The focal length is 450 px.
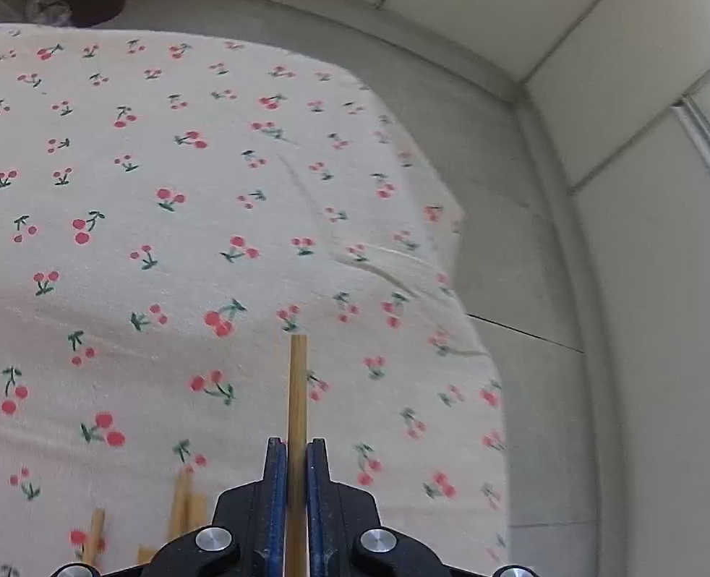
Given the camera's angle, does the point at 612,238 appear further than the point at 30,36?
Yes

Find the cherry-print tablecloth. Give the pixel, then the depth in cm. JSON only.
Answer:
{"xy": [126, 198], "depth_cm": 18.2}

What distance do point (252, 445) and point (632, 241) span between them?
28.76 inches

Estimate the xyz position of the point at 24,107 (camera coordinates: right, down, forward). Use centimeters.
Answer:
(-17.3, -10.7, 18.0)

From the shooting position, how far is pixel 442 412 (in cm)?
21.3

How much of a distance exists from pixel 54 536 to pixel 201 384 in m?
0.084

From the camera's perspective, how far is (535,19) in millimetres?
845

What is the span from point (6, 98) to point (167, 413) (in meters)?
0.202

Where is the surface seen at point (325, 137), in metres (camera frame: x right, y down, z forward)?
(-0.016, -0.092, 0.259)

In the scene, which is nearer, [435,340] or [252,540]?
[252,540]

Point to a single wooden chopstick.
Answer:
(298, 393)

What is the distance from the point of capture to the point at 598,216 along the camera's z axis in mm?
739

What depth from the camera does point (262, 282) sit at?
191 millimetres

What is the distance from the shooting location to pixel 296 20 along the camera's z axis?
2.818 ft

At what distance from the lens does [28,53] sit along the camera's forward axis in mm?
197

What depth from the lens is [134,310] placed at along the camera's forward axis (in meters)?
0.162

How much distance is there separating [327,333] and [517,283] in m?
0.605

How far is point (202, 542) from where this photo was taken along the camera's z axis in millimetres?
70

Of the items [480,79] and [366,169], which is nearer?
[366,169]
